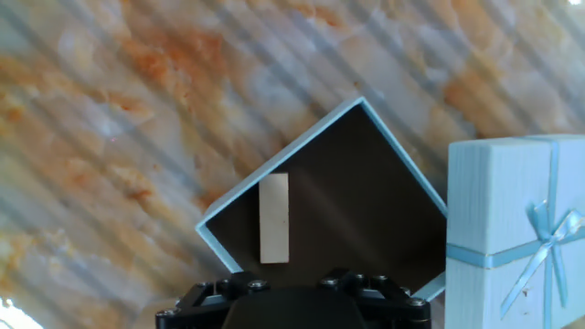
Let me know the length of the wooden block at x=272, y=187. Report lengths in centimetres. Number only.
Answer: 7.4
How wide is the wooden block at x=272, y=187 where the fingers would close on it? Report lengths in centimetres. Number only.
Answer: 2.3
